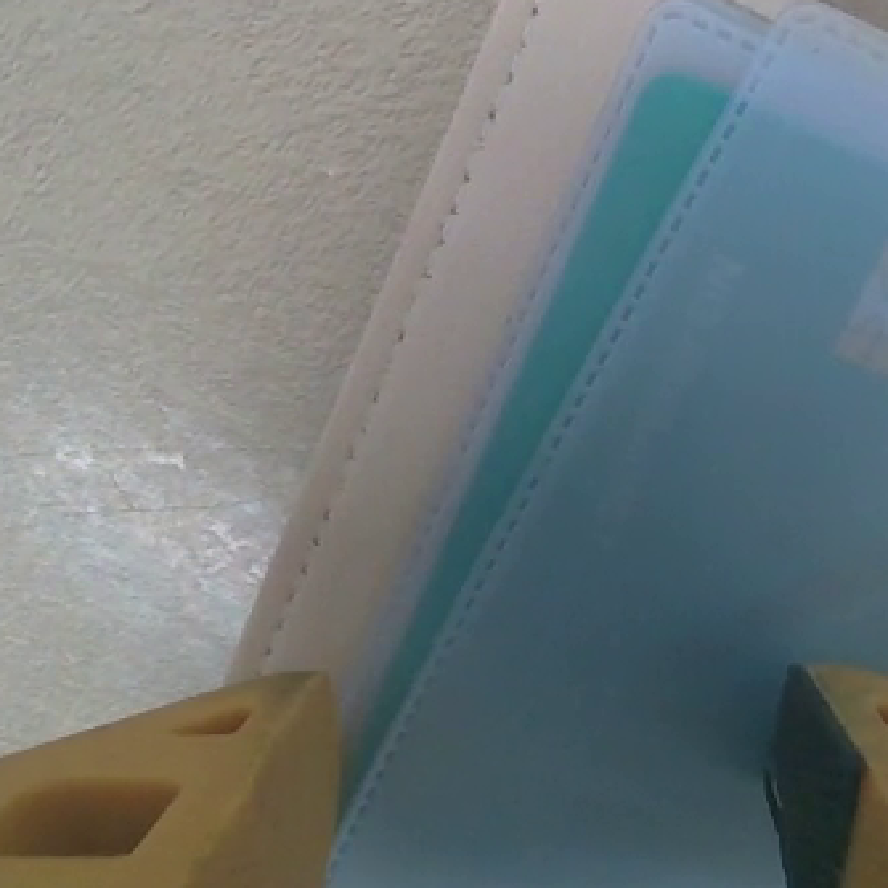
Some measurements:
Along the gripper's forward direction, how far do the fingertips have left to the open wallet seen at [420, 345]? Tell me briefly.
About 1.8 centimeters along the axis.
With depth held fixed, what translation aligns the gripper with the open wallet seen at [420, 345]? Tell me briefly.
About 1.4 centimeters left and 2.8 centimeters up.
